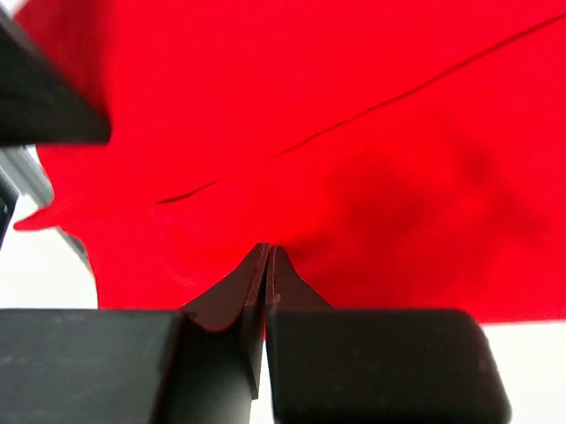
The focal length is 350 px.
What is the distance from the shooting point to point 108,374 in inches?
1.25

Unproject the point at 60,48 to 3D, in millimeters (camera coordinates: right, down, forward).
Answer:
(-134, -102, 206)

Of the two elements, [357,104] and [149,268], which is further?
[149,268]

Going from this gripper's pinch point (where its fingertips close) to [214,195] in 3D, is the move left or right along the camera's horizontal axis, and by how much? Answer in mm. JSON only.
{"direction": "left", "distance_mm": 31}

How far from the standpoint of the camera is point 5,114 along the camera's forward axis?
175 millimetres

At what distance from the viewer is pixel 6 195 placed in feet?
0.924

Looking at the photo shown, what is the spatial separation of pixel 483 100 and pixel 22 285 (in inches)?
15.30

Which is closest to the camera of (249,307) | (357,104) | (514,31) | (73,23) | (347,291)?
(249,307)

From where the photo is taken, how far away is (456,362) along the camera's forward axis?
33 mm

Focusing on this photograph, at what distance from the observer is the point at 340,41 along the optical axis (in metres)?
0.138

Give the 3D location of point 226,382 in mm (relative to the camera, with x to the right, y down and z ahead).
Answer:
(-10, 31, 64)

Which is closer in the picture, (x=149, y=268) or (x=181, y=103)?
(x=181, y=103)

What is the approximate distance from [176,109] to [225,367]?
0.153 meters

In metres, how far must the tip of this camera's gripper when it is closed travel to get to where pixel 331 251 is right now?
0.035

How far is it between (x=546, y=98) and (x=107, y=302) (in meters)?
0.280

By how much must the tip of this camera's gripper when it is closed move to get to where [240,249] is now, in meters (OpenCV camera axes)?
(-0.017, 0.001, 0.041)

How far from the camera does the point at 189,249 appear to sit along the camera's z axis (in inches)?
8.10

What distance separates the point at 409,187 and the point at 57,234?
259 millimetres

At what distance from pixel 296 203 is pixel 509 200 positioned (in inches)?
3.51

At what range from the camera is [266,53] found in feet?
0.493

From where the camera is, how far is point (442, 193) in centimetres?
14.3

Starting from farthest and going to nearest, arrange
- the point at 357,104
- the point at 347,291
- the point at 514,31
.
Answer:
the point at 347,291 > the point at 357,104 > the point at 514,31

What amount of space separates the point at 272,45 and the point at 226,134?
47 mm

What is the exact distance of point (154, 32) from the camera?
172 millimetres

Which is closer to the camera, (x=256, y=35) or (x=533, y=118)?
(x=533, y=118)

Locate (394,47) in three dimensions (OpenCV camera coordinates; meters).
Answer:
(0.043, -0.065, 0.132)

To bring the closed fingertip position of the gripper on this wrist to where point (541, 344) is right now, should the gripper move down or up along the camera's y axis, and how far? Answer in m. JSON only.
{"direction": "down", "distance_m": 0.032}
